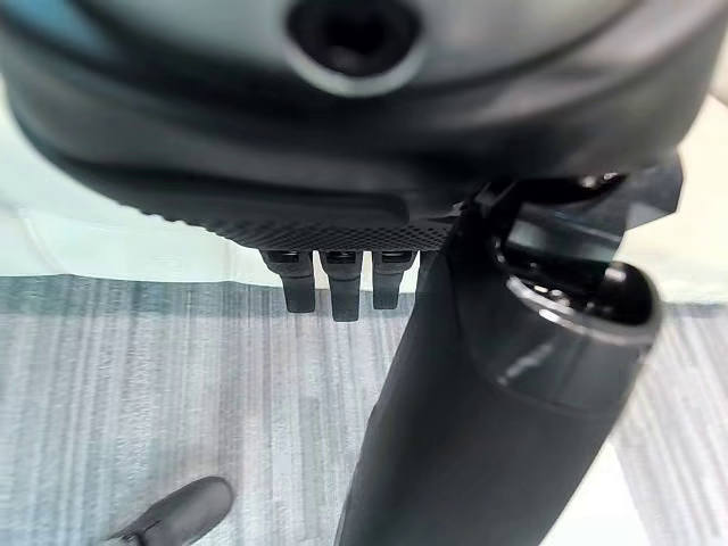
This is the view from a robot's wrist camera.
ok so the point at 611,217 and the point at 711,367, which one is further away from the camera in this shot the point at 711,367
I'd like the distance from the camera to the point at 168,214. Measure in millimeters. roughly 71 millimetres
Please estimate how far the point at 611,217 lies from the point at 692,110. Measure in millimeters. roughly 28 millimetres
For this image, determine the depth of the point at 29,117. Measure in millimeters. roughly 52 millimetres
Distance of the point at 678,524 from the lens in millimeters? roughly 864 millimetres
